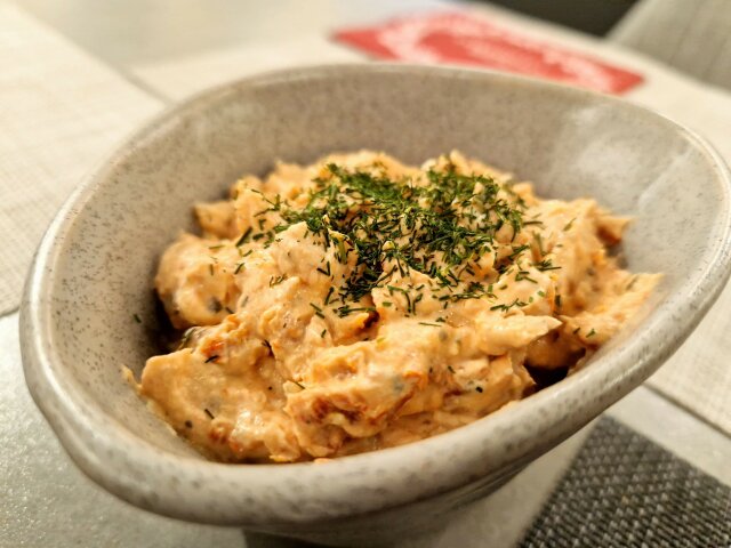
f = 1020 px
* **sensor-to-chopped dill garnish at (403, 231) distance:** 7.7 inches
* **longest extent of the chopped dill garnish at (403, 231):** 2.2 inches
* **object length the orange-flecked cream:** 3.7 inches
* **the orange-flecked cream range from camera:** 7.2 inches
* **depth of the red and white card:** 15.5 inches
